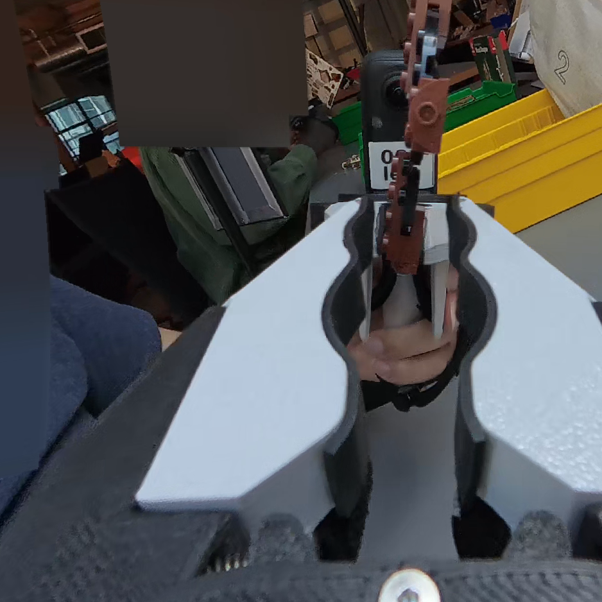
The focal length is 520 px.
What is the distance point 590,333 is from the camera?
8.0 cm

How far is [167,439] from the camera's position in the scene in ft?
0.258

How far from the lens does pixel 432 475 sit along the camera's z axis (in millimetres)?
326

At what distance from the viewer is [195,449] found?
0.077m

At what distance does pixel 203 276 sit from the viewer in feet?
4.489

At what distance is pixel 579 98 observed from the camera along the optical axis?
0.551 meters

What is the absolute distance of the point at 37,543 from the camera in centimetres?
7.1

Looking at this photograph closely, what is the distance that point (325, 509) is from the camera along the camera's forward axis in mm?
79

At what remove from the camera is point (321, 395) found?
0.263 ft
